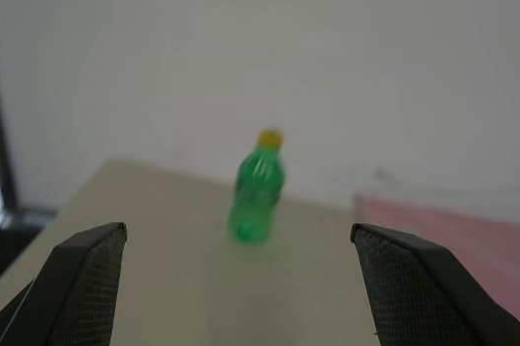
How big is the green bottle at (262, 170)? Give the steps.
Actual size ~ 16.3 cm
Endpoints: (244, 242), (273, 128)
Apparent size = sqrt((273 - 244)**2 + (242 - 128)**2) = 118 px
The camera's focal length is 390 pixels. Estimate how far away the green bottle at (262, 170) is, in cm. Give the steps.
Depth = focal length * actual size / apparent size = 390 * 16.3 / 118 = 53.9 cm
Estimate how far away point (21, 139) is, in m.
0.81
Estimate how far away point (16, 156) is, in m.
0.83
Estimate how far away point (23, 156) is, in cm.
83.0
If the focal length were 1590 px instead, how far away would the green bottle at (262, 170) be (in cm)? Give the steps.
Depth = focal length * actual size / apparent size = 1590 * 16.3 / 118 = 219.6 cm
